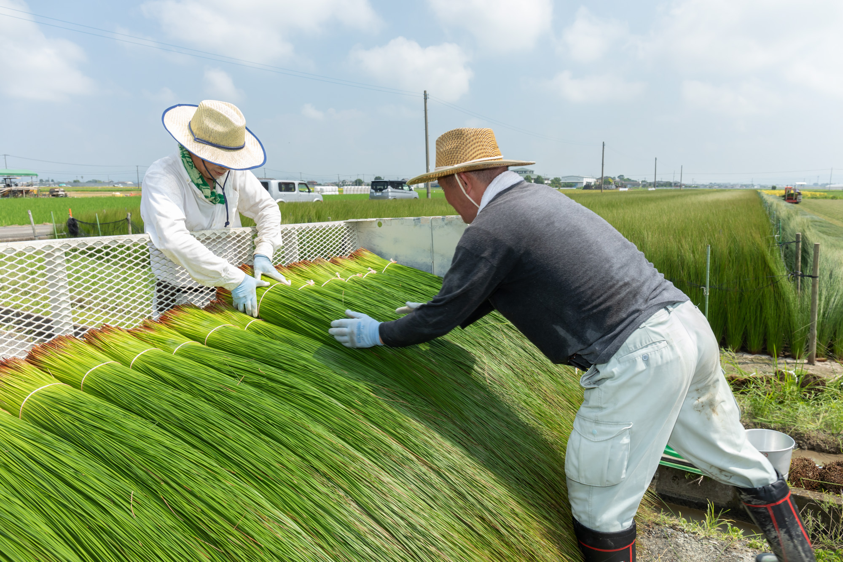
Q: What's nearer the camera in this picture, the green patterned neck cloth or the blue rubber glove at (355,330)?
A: The blue rubber glove.
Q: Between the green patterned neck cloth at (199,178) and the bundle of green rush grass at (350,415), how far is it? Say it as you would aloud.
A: One hundred twenty-one centimetres.
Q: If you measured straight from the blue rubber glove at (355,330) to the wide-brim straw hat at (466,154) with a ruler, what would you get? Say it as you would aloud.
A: Sixty-nine centimetres.
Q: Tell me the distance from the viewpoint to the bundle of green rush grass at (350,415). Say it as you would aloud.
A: One hundred sixty-six centimetres.
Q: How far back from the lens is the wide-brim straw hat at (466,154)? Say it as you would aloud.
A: One hundred eighty-one centimetres.
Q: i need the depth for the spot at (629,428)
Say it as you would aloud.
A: One hundred fifty-nine centimetres.
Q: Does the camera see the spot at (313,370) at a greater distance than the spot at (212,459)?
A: Yep.
